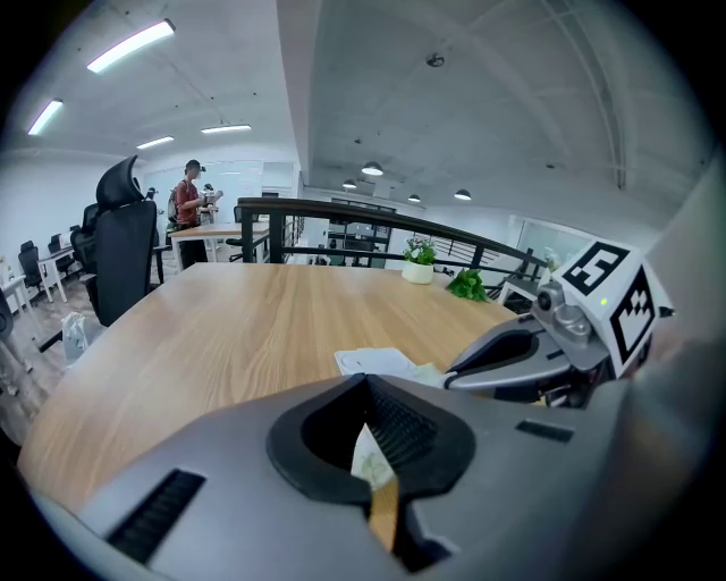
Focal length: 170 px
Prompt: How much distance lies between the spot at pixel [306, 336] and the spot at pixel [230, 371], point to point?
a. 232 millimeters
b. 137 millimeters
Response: b. 137 millimeters

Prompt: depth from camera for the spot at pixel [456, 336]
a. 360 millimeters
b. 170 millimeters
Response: a. 360 millimeters

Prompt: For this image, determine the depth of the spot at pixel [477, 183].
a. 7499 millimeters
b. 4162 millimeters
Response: b. 4162 millimeters

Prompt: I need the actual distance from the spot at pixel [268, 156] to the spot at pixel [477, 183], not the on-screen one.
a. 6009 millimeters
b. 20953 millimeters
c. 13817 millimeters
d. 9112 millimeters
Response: a. 6009 millimeters

